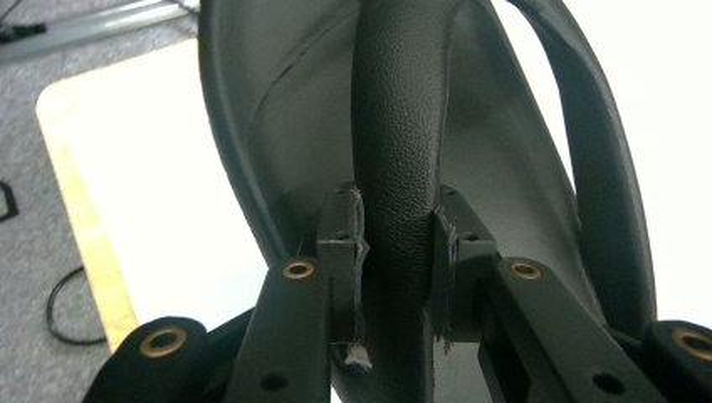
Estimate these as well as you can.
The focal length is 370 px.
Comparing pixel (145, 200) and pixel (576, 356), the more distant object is pixel (145, 200).
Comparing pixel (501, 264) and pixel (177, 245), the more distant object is pixel (177, 245).
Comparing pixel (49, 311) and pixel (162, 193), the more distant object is pixel (49, 311).
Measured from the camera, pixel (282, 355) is 5.3 centimetres away.
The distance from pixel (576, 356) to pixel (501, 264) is 2.5 centimetres.
